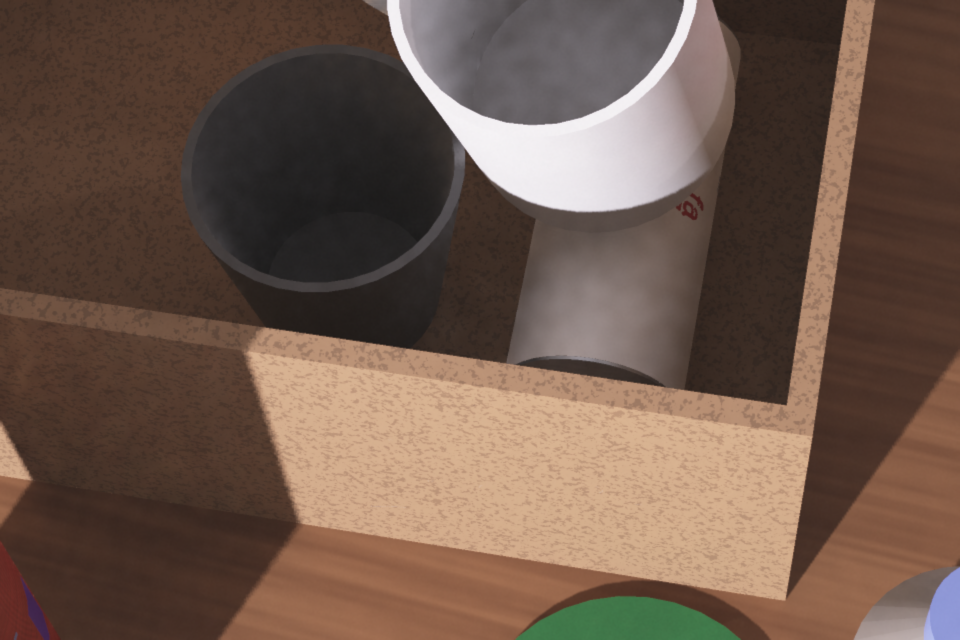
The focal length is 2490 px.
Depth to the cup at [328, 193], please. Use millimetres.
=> 784
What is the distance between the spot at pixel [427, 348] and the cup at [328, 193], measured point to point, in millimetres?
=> 59
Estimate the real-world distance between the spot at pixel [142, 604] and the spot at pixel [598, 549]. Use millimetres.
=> 138
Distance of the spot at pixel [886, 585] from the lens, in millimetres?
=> 735
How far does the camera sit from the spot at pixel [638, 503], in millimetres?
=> 688
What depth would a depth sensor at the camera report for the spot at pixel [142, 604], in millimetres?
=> 744
